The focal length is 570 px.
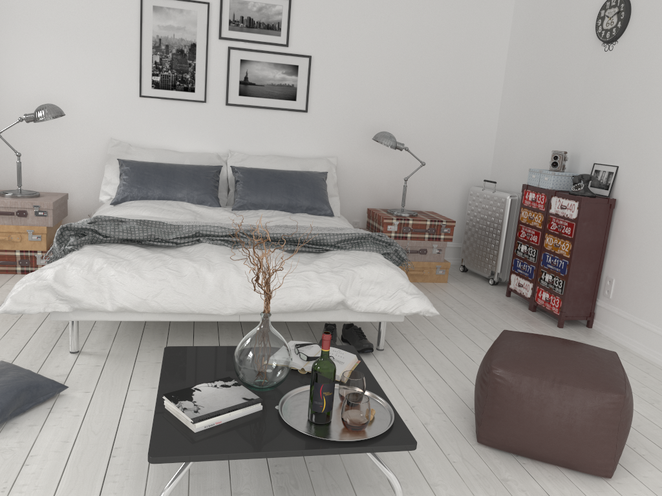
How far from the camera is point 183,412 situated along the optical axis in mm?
1792

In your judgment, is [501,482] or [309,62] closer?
[501,482]

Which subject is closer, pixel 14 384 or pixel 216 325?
pixel 14 384

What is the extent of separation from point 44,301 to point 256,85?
2.89 metres

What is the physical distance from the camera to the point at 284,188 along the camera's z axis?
4.60 m

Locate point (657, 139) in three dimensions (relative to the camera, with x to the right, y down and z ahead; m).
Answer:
(2.05, -0.68, 3.60)

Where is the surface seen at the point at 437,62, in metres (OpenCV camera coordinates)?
(0.98, -1.71, 5.29)

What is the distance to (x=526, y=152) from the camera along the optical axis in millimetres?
5046

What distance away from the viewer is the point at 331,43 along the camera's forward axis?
5.05m

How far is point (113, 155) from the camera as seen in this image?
15.2 feet

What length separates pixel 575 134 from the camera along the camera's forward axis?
4.39m

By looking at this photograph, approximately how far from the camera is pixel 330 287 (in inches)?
120

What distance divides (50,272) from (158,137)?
7.81 feet

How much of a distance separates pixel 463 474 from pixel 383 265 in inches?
51.9

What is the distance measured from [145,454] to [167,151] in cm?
309

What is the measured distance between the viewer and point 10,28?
450 centimetres

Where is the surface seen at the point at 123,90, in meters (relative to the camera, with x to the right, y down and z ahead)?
(-1.72, -1.31, 4.77)

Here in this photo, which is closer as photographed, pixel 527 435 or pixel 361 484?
pixel 361 484

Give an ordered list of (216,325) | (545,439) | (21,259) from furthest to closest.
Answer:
(21,259)
(216,325)
(545,439)

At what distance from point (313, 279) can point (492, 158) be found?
127 inches

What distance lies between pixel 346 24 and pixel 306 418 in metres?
4.04

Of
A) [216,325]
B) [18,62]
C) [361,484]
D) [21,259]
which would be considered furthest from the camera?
[18,62]

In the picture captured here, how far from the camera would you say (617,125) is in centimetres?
395
